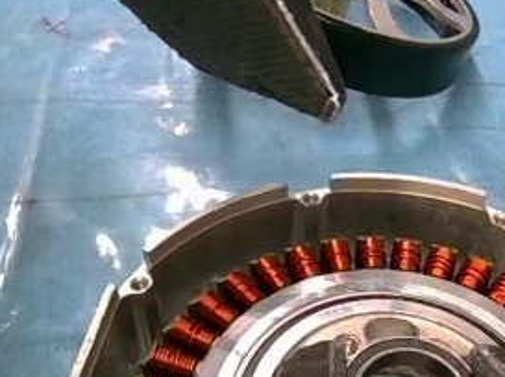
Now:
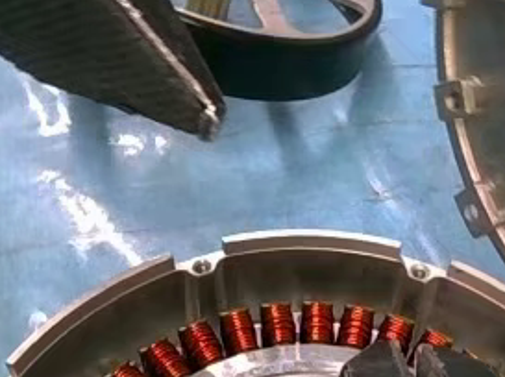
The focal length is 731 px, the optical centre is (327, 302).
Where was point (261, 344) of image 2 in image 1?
[355, 267]
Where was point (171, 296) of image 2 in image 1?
[280, 224]
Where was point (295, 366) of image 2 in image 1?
[384, 285]
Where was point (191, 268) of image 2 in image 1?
[301, 199]
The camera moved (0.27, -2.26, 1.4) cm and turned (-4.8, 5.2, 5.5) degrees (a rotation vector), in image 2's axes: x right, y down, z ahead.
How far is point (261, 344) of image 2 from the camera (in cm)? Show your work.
Same point in image 1: (355, 267)
Lens distortion: small
Without the rotation = (355, 267) rotated by (4.8, -5.2, -5.5) degrees = (282, 206)
Disparity in y = 206 - 344 = -138 px
Pixels from centre = 206 - 302 = -96 px
Depth = (focal length * move down - pixels from centre * move ahead) / disparity = (731 * (-2.26) - (-96) * 1.4) / (-138) = (-1652.06 - (-134.4)) / (-138) = -1517.66 / (-138) = 11.0 cm
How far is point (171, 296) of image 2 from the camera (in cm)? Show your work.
Same point in image 1: (280, 224)
Lens distortion: small
Without the rotation = (280, 224) rotated by (4.8, -5.2, -5.5) degrees = (201, 168)
Disparity in y = 168 - 296 = -128 px
Pixels from centre = 168 - 302 = -134 px
Depth = (focal length * move down - pixels from centre * move ahead) / disparity = (731 * (-2.26) - (-134) * 1.4) / (-128) = (-1652.06 - (-187.6)) / (-128) = -1464.46 / (-128) = 11.4 cm
